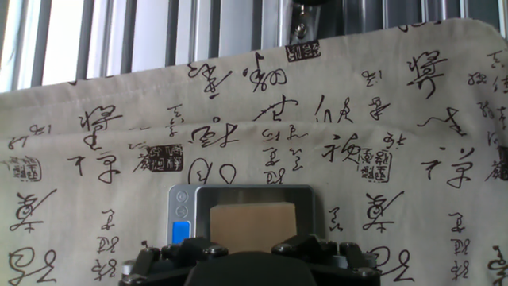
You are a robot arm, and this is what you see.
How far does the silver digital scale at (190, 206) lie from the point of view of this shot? about 29.8 cm
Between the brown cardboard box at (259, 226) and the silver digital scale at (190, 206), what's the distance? about 8.4 cm
